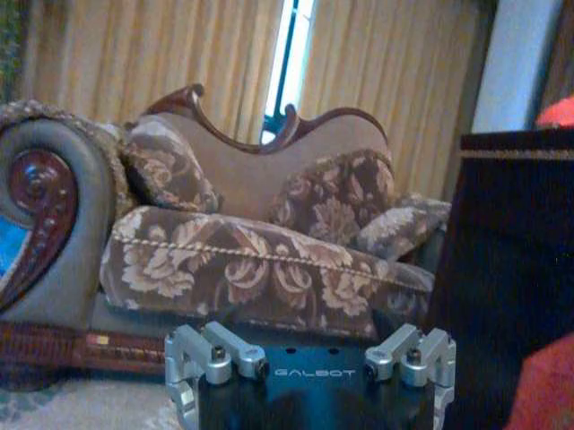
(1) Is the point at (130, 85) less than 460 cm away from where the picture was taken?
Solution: Yes
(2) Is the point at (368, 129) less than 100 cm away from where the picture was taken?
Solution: No
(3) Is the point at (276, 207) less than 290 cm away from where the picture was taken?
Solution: Yes
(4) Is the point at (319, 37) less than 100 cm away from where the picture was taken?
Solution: No
